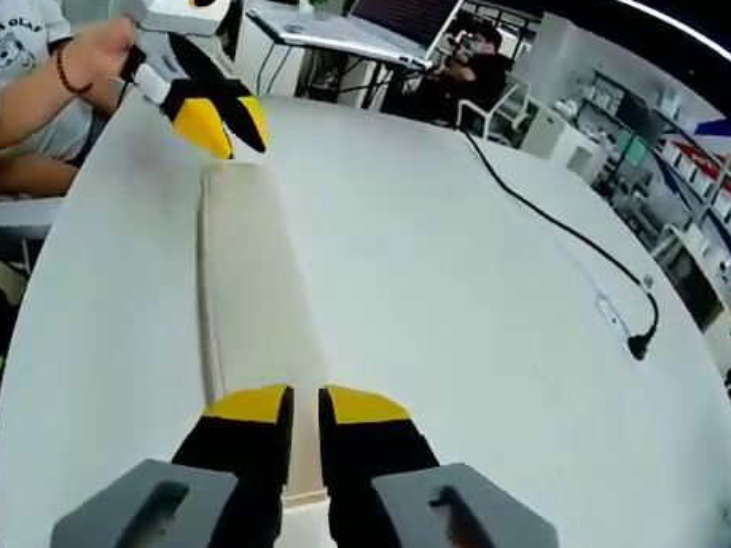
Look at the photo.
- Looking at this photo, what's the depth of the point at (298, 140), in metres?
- The camera is 0.373 metres from the point at (298, 140).
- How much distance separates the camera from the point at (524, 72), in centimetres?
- 400.1 centimetres, roughly.
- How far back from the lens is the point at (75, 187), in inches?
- About 7.9 inches.
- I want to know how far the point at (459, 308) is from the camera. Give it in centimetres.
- Approximately 27.2 centimetres.
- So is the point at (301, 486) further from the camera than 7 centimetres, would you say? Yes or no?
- yes
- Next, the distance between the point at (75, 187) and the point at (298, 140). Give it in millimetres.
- The distance is about 256 millimetres.
